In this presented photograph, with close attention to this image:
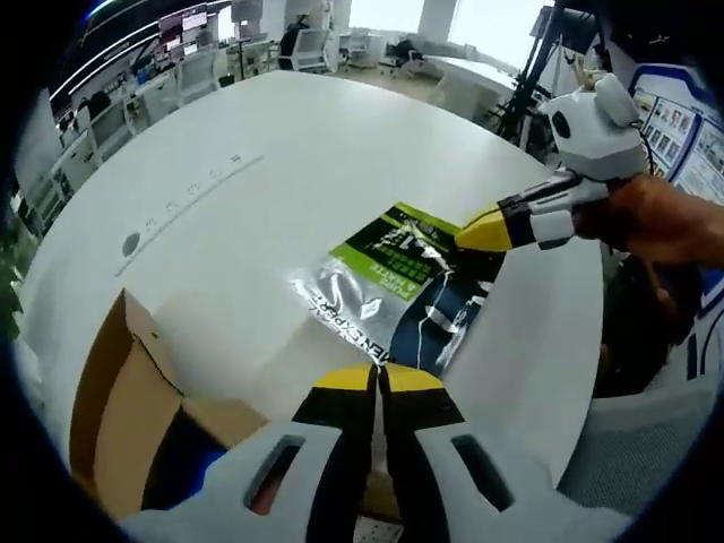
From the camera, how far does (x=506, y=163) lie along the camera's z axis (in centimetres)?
38.6

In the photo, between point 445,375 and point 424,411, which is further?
point 445,375

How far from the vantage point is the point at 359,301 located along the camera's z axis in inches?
5.96

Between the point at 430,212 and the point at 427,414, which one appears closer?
the point at 427,414

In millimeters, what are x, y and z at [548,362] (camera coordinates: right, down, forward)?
(184, 105, 185)

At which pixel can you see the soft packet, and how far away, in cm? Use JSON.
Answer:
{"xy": [396, 289], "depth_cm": 15.8}

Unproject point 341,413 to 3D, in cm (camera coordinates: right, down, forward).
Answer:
(-1.0, 4.9, 6.7)

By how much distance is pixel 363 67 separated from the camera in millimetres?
3333

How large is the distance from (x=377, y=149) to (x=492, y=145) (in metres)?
0.273

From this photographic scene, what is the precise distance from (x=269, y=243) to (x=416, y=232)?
0.145 m

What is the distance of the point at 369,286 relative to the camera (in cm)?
15.8

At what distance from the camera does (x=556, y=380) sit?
0.571ft

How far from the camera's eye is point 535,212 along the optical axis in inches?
5.30

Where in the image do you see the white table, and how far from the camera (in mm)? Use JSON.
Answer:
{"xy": [339, 170], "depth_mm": 303}

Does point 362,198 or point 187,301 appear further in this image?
point 362,198

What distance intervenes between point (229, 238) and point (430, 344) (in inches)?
8.80

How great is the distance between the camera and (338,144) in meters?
0.342

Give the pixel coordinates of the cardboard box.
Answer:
(125, 407)

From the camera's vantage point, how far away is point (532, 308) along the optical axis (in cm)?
21.9

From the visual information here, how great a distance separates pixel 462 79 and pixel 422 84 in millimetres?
2262
